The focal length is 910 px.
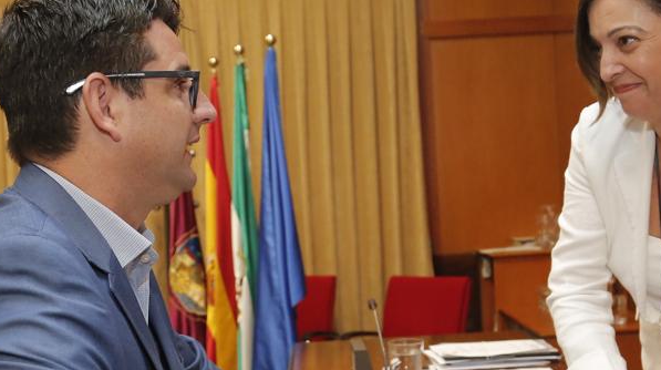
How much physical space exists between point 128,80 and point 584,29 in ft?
2.91

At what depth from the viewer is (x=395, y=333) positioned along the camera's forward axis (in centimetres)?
429

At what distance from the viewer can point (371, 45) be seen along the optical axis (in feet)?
19.7

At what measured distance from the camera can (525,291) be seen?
5.36m

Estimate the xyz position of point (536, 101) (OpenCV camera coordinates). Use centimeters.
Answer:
(139, -57, 612)

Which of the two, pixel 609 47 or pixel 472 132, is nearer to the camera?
pixel 609 47

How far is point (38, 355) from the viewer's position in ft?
3.03

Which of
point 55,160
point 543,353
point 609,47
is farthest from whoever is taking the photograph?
point 543,353

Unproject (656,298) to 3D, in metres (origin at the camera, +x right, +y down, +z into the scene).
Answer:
(0.59, 0.21, 1.64)

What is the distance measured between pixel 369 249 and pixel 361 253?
56 mm

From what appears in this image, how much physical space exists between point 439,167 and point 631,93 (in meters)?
4.59

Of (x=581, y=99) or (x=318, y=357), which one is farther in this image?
(x=581, y=99)

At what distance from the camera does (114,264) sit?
3.75 feet

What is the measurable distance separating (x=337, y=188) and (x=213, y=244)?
164cm

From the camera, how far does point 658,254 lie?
5.36 ft

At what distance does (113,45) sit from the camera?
1.23 metres

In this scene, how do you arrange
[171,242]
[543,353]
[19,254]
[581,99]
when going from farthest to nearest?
[581,99] → [171,242] → [543,353] → [19,254]

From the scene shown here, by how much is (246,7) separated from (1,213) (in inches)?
199

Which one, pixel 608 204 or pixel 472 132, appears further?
pixel 472 132

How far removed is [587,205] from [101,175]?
0.94m

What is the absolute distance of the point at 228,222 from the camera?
4657mm

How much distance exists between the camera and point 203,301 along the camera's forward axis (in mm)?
4515

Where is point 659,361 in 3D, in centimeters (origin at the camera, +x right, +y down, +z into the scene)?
(60, 32, 164)
